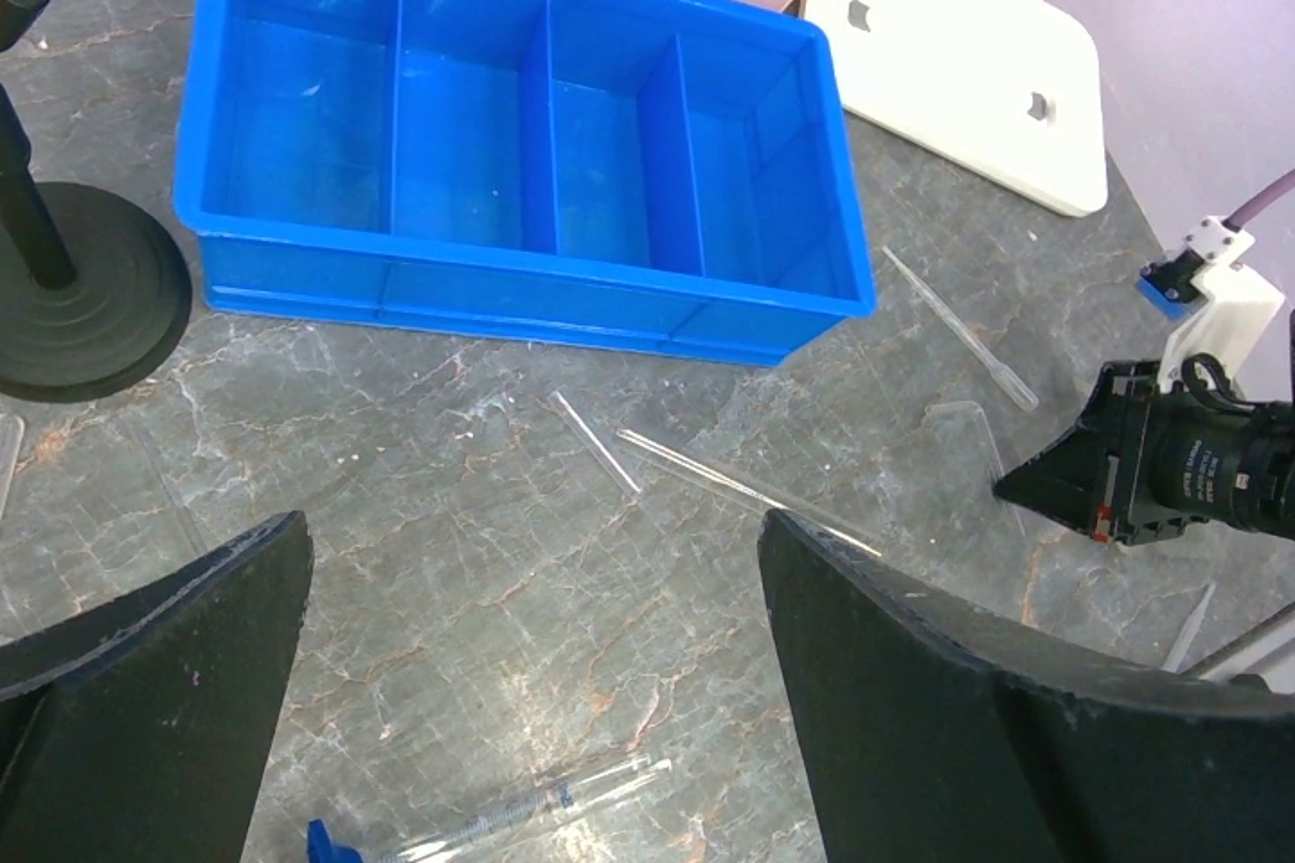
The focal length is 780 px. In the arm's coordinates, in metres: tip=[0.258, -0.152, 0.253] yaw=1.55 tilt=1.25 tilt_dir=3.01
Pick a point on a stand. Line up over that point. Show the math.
Stand: pixel (56, 299)
Going straight down, the gripper lands at: (385, 644)
Offset right in the picture ≈ -0.160 m
Offset up in the picture ≈ 0.147 m
Picture right, in the arm's axes = (cos(yaw), sin(yaw)) = (cos(1.55), sin(1.55)) = (0.021, 1.000)
Picture up, in the arm's axes = (-sin(yaw), cos(yaw)) = (-1.000, 0.021)
Move = offset right × picture right + offset up × picture up = -0.160 × (0.021, 1.000) + 0.147 × (-1.000, 0.021) = (-0.150, -0.157) m
Target = tip + move = (0.258, -0.152) + (-0.150, -0.157) = (0.108, -0.309) m
Length of the move = √((-0.150)² + (-0.157)²) = 0.217 m
Lined up before the move (within 0.02 m)? 0.217 ≥ 0.02, so no
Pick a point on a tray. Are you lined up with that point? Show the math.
Tray: pixel (526, 299)
Going straight down, the gripper lands at: (385, 644)
Offset right in the picture ≈ 0.055 m
Offset up in the picture ≈ 0.166 m
Picture right, in the arm's axes = (cos(yaw), sin(yaw)) = (cos(1.55), sin(1.55)) = (0.021, 1.000)
Picture up, in the arm's axes = (-sin(yaw), cos(yaw)) = (-1.000, 0.021)
Move = offset right × picture right + offset up × picture up = 0.055 × (0.021, 1.000) + 0.166 × (-1.000, 0.021) = (-0.165, 0.058) m
Target = tip + move = (0.258, -0.152) + (-0.165, 0.058) = (0.093, -0.094) m
Length of the move = √((-0.165)² + 0.058²) = 0.175 m
Lined up (within 0.02 m)? 0.175 ≥ 0.02, so no
